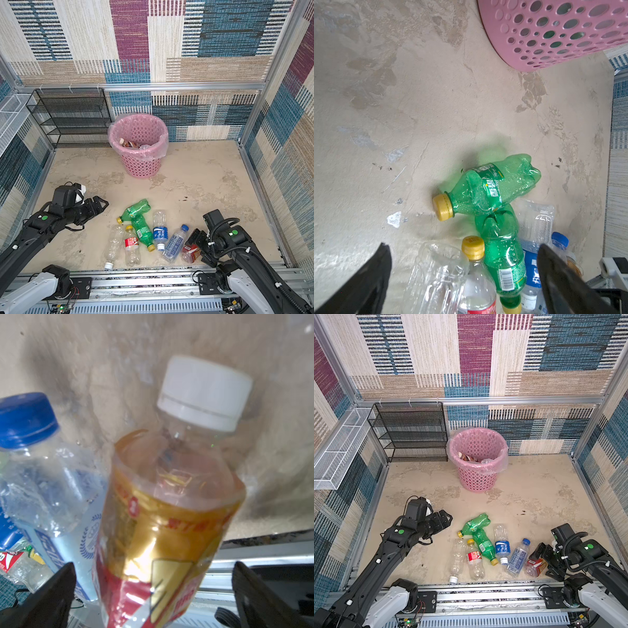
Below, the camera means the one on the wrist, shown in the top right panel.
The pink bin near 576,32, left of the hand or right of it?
right
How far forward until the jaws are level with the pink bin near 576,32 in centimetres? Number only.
19.8
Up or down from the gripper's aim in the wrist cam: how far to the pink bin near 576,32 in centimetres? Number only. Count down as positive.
-11.4
